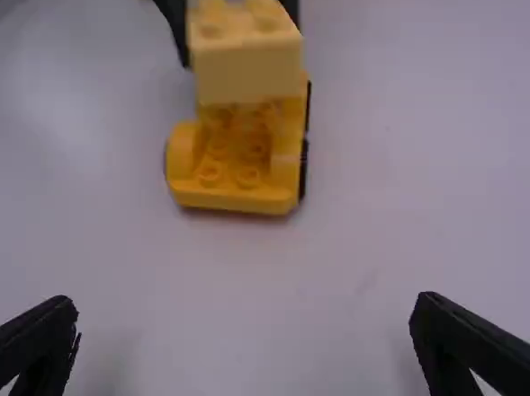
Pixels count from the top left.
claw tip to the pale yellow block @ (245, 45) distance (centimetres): 7.3
